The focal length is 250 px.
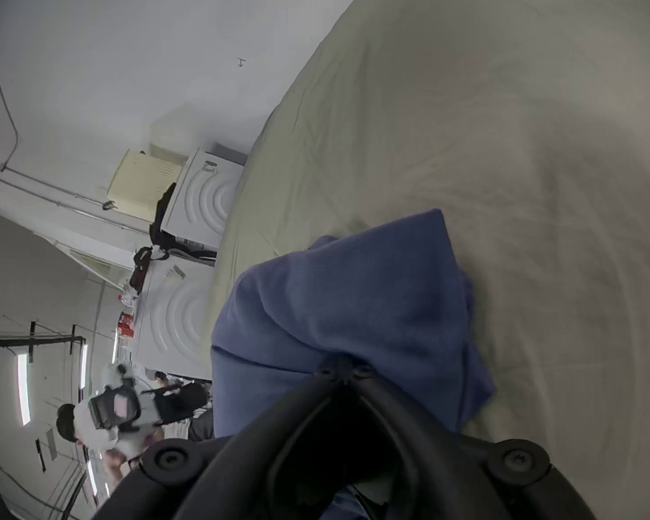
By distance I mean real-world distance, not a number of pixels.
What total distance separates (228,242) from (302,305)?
31.31 inches

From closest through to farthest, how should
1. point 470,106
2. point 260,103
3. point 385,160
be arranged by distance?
point 470,106
point 385,160
point 260,103

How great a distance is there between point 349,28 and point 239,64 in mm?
832

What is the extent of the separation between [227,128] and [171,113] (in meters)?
0.387

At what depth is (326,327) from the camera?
108mm

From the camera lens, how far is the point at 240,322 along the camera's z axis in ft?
0.442

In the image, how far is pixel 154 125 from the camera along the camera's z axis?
126.3 centimetres

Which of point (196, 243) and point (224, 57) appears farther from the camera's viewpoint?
point (196, 243)

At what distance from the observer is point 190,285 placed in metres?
1.138

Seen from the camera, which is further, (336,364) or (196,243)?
(196,243)

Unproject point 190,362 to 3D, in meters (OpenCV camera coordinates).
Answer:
(-0.653, 0.491, 1.053)

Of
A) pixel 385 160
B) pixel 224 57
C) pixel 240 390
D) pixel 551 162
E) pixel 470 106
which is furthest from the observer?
pixel 224 57

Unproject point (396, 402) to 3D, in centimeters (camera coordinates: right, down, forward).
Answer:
(2.2, 4.6, 7.0)

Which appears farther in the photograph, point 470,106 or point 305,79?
point 305,79

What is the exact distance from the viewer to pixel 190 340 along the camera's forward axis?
1081 mm

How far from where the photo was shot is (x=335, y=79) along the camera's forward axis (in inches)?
12.02

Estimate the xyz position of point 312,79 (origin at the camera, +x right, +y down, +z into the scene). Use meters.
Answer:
(-0.037, -0.405, 0.474)

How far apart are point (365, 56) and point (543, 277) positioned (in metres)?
0.300

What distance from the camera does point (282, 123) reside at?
0.600 m

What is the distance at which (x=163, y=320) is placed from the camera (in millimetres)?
1032

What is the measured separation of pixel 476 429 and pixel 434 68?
19.6cm

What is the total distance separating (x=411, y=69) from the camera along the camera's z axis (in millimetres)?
146

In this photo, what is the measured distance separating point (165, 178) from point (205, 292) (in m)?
0.854
